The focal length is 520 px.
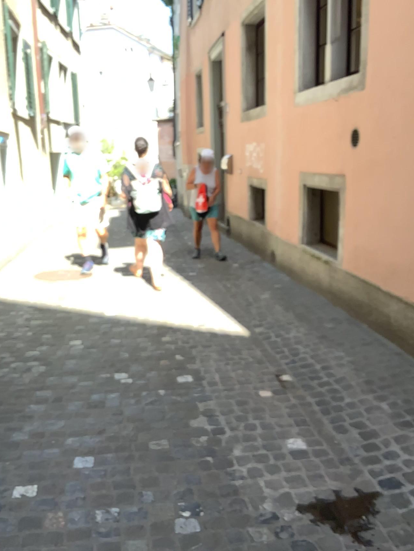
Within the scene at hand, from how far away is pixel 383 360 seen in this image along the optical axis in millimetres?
3479

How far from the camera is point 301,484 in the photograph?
2317mm

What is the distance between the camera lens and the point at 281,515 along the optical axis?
2.12 m

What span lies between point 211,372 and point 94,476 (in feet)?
4.33

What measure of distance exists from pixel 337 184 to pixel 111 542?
3524 mm

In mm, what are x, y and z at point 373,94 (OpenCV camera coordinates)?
(1227, -1334, 3805)

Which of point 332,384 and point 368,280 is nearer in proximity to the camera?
point 332,384

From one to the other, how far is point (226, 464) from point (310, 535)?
1.78 feet

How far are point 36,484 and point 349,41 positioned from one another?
399cm

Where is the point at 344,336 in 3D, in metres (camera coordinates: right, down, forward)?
(1.05, 0.47, 3.98)

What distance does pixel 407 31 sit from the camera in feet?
10.9

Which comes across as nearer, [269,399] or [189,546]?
[189,546]

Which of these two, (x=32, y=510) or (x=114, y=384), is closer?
(x=32, y=510)

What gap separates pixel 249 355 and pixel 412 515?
181 cm

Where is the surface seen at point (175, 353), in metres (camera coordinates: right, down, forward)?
(-0.23, 0.57, 3.84)

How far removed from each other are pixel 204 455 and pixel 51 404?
1000 mm

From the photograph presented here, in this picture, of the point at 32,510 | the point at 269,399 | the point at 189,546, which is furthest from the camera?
the point at 269,399

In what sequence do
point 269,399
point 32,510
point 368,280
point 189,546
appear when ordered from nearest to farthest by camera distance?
point 189,546
point 32,510
point 269,399
point 368,280

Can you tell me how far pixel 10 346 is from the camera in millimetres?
3879

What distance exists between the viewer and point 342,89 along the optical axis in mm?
4345

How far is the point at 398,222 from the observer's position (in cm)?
358

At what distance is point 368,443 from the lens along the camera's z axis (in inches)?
102

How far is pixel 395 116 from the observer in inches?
139
